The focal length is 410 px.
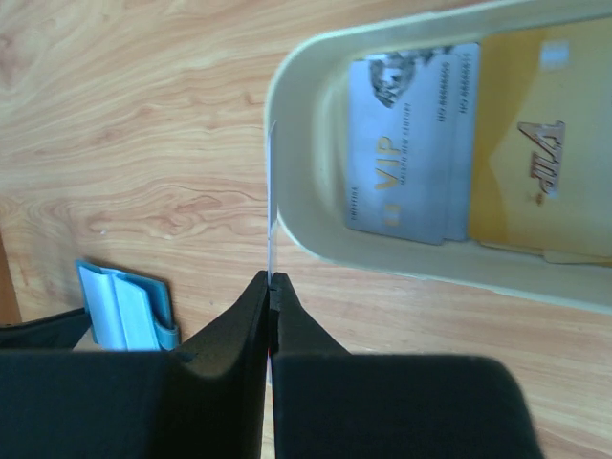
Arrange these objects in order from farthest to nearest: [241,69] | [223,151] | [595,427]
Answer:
[223,151] → [241,69] → [595,427]

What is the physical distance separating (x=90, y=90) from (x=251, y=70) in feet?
0.653

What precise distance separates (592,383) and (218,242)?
23.5 cm

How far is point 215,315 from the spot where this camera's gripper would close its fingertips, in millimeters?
197

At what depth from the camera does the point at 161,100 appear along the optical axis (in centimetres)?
30.9

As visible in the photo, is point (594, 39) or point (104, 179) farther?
point (104, 179)

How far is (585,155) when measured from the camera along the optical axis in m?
0.158

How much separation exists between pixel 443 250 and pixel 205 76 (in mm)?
193

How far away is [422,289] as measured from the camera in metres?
0.220

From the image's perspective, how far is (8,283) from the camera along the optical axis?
603 mm

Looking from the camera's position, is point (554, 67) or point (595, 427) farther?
point (595, 427)

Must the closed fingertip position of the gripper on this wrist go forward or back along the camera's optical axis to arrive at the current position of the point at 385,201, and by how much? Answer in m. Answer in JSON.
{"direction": "forward", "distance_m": 0.062}

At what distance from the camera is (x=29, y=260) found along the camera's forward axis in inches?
21.48

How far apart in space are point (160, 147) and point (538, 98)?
262mm

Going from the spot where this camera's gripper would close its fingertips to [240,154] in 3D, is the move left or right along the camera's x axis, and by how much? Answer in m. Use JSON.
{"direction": "left", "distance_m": 0.032}

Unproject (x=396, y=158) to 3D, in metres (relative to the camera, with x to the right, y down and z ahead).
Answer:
(0.044, -0.035, 0.202)

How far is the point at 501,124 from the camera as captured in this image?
17.2cm

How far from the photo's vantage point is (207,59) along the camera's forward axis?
0.271 m

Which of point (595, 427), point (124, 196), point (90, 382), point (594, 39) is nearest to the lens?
point (90, 382)

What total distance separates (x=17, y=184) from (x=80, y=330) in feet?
0.737

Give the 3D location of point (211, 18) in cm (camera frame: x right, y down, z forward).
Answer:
(-6.1, -13.7, 26.2)

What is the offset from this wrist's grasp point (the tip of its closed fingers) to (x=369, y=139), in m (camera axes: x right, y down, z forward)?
(0.044, -0.064, 0.059)

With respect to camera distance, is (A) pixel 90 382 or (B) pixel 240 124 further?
(B) pixel 240 124

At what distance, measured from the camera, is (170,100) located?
0.994 feet

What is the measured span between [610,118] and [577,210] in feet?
0.116

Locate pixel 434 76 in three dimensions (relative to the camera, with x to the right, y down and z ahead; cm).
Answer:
(5.6, -6.8, 18.3)

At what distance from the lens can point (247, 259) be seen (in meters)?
0.293
